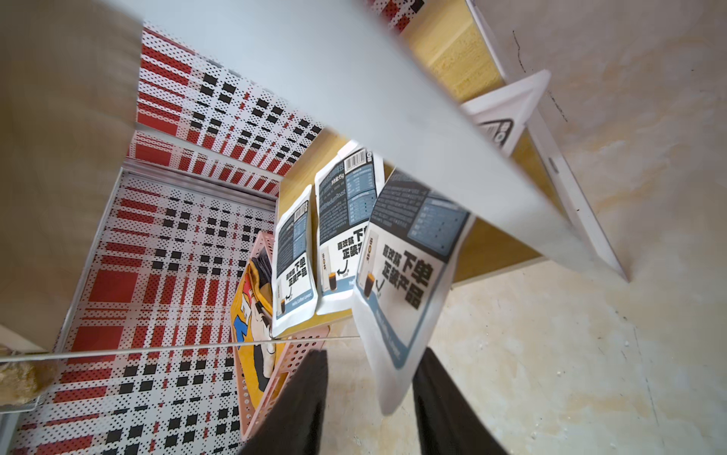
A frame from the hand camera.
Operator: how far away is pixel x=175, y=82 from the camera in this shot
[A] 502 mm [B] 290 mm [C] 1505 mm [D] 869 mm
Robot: A
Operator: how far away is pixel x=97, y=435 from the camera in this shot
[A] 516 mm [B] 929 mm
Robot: A
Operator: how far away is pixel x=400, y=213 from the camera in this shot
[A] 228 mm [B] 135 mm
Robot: B
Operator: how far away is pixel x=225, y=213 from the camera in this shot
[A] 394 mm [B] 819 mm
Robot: B
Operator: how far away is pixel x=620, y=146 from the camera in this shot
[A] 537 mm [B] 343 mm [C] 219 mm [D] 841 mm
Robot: C
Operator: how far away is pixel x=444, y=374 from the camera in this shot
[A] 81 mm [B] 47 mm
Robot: A
